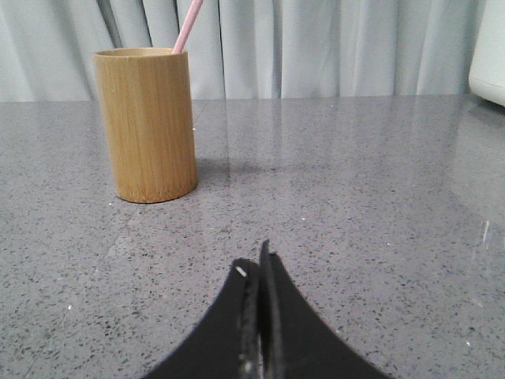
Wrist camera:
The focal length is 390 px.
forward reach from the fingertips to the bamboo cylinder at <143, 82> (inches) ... 9.0
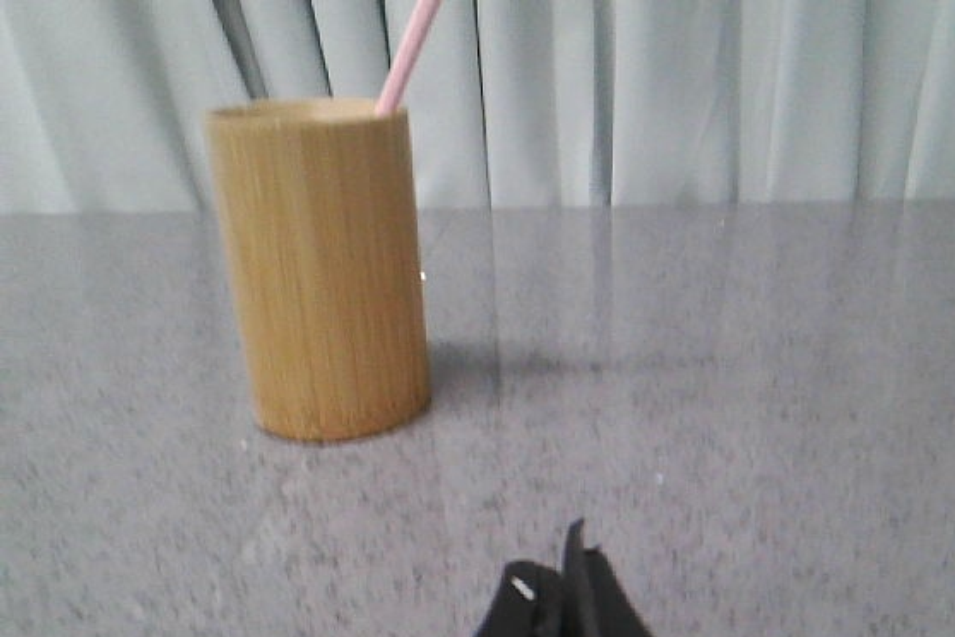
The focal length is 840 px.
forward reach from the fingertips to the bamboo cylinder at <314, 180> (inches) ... 9.0
